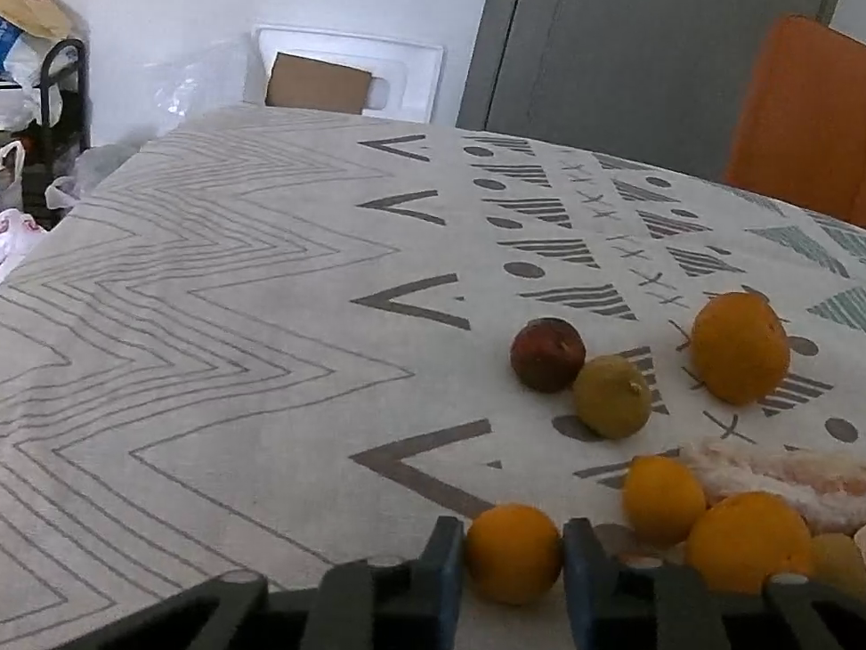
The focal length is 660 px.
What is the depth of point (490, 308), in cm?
25.9
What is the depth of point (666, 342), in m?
0.266
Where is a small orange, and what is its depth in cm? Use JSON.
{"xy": [512, 544], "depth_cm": 15.0}
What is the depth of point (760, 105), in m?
0.633
